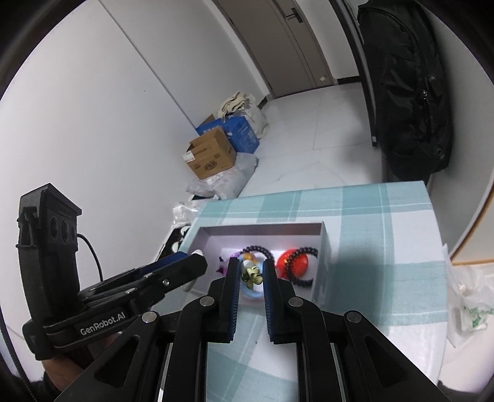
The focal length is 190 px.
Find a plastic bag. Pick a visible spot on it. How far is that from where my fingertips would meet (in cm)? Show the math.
Where the fingertips would meet: pixel (253, 267), depth: about 12.9 cm
Plastic bag: pixel (228, 183), depth: about 106.8 cm
Forward = object depth - fingertip depth = 106.8 - 12.9 = 93.9 cm
Right of the fingertips: about -13.2 cm
Down from the fingertips: about -21.2 cm
Distance = sqrt(forward^2 + right^2 + down^2) = sqrt(93.9^2 + (-13.2)^2 + (-21.2)^2) = 97.2 cm
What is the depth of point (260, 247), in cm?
26.3
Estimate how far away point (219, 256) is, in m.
0.30
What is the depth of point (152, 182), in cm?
98.9
